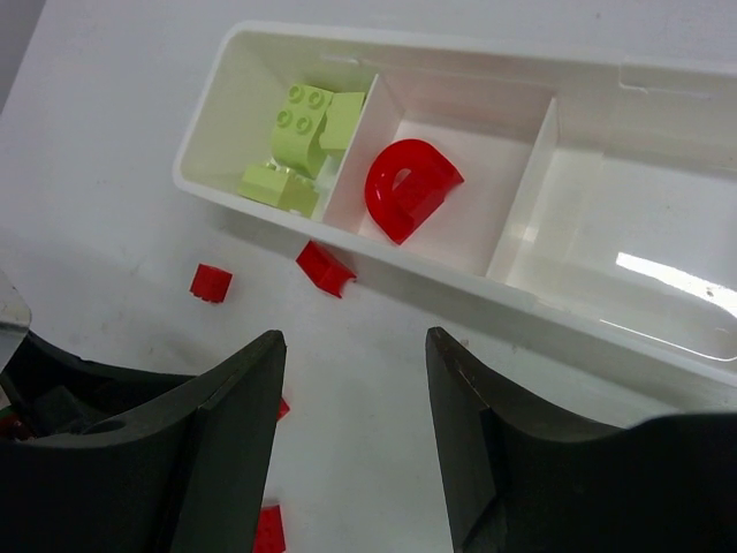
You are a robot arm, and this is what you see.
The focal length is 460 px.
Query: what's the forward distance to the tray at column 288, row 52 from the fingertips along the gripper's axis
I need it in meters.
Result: 0.167 m
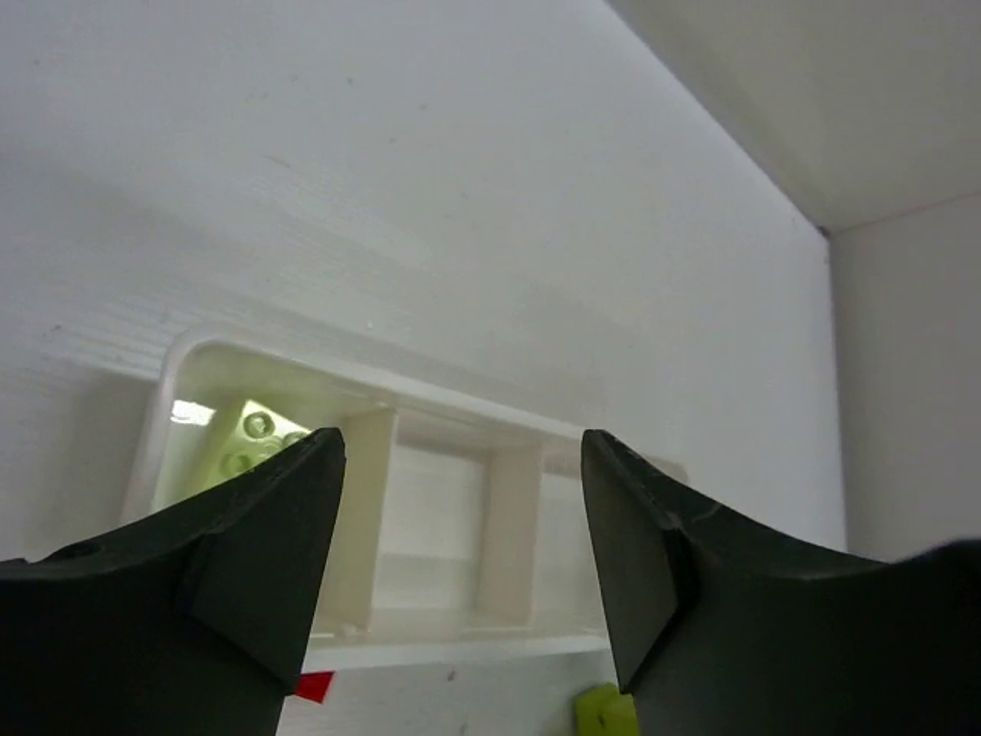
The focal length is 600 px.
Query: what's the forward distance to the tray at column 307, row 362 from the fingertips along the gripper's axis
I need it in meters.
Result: 0.045 m
